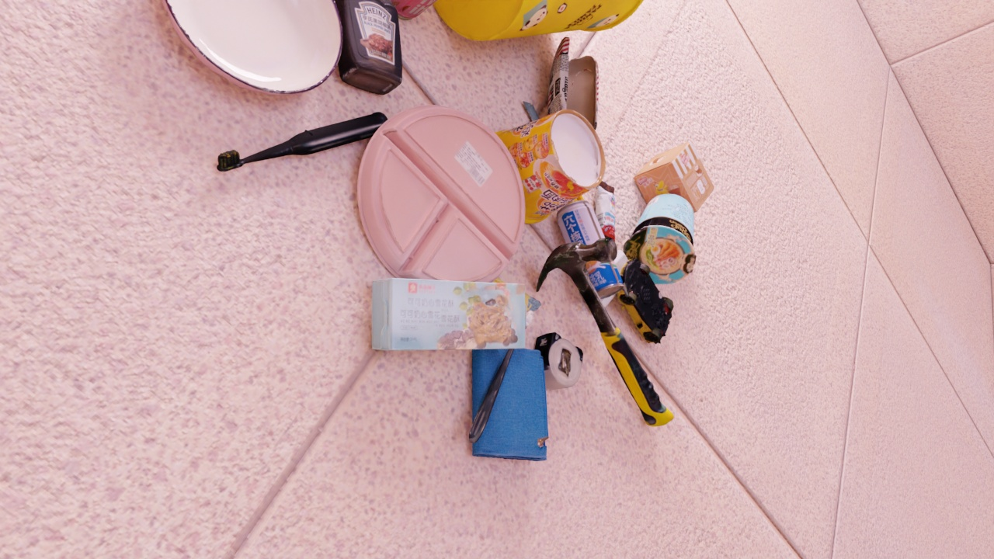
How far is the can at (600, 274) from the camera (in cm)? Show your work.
Opposite edges: (569, 204), (609, 301)
Actual size ≈ 14.6 cm
Apparent size = √((609 − 569)² + (301 − 204)²) = 105 px
Focal length ≈ 710 px
Distance from the camera = focal length × actual size ÷ apparent size = 710 × 14.6 ÷ 105 = 98.7 cm
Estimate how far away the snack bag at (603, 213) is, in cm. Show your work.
Opposite edges: (604, 181), (606, 237)
Actual size ≈ 8.5 cm
Apparent size = √((606 − 604)² + (237 − 181)²) = 56 px
Distance from the camera = focal length × actual size ÷ apparent size = 710 × 8.5 ÷ 56 = 107.8 cm
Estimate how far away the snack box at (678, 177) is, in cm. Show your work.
Opposite edges: (643, 199), (704, 167)
Actual size ≈ 11.7 cm
Apparent size = √((704 − 643)² + (199 − 167)²) = 69 px
Distance from the camera = focal length × actual size ÷ apparent size = 710 × 11.7 ÷ 69 = 120.4 cm
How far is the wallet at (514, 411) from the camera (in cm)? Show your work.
Opposite edges: (514, 349), (514, 458)
Actual size ≈ 13.0 cm
Apparent size = 458 − 349 = 109 px
Distance from the camera = focal length × actual size ÷ apparent size = 710 × 13.0 ÷ 109 = 84.7 cm
